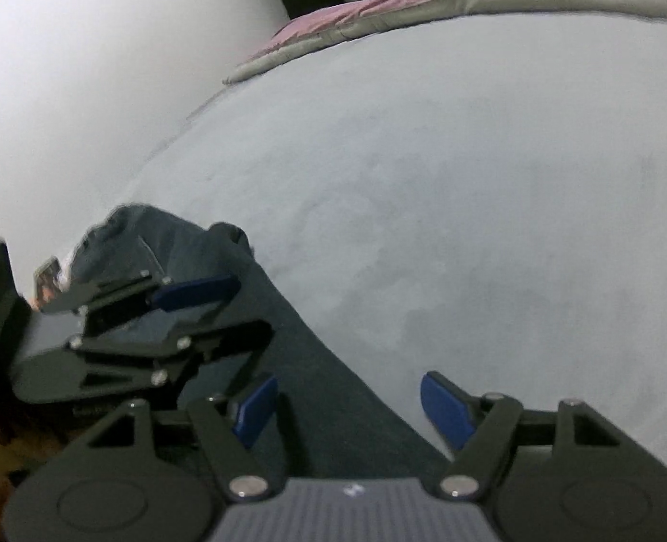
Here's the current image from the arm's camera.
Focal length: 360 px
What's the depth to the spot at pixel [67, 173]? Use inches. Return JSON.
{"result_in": 51.0}
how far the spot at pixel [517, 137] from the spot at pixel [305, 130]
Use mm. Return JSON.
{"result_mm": 302}
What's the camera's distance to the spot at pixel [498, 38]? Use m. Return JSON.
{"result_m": 0.472}
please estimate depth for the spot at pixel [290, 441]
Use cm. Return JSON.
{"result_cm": 14.9}
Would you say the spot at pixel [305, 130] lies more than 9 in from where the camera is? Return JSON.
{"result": true}
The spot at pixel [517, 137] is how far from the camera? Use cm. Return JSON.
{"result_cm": 26.4}
